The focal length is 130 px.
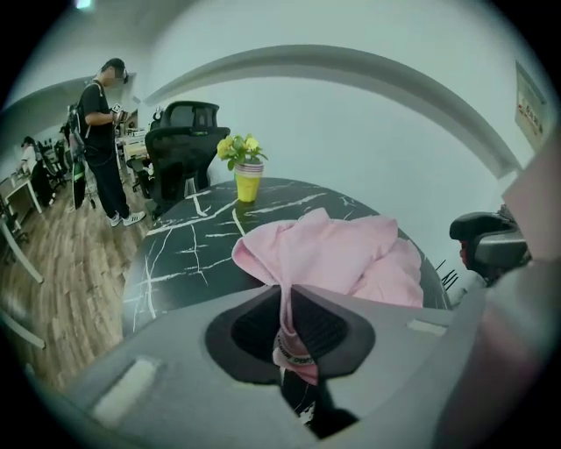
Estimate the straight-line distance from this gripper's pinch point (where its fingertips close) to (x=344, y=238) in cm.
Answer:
18.0

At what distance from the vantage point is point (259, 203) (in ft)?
1.189

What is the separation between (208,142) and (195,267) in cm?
81.0

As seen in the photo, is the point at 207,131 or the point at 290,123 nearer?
the point at 207,131

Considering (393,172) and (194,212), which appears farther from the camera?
(393,172)

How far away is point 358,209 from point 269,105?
0.935m

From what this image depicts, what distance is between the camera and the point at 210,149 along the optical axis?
751 millimetres

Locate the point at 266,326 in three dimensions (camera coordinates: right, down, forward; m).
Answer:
(-0.012, 0.077, 0.081)

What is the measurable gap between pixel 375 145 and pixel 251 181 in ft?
2.566

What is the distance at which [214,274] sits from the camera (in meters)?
0.174

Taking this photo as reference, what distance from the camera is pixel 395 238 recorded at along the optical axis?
0.254 m

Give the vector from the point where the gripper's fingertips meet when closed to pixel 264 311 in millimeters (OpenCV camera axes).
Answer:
(-21, 8, -31)

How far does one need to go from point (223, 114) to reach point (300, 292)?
147.1cm

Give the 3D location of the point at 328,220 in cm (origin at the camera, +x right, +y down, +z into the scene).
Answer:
(9.9, 0.0, 28.2)

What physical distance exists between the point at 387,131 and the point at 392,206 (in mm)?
470

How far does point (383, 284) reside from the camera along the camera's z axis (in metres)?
0.162

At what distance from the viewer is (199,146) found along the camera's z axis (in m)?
0.654

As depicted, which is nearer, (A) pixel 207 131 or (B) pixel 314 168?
(A) pixel 207 131

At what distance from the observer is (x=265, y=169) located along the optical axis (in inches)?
41.27

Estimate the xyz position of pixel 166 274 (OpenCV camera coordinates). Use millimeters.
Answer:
(-170, 78, 150)

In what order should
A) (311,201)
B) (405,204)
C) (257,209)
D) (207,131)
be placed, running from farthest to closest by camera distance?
(405,204)
(207,131)
(311,201)
(257,209)

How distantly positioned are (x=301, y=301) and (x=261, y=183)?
1.477ft

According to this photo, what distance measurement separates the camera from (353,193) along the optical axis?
818 millimetres

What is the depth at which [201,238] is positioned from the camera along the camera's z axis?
21.9 cm

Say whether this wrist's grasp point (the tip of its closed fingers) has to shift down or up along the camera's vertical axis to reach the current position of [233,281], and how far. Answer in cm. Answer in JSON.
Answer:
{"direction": "down", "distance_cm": 3.4}

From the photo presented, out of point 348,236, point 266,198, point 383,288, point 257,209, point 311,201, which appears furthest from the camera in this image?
point 311,201

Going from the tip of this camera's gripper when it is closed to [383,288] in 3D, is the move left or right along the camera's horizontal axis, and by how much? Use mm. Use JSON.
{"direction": "right", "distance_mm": 142}
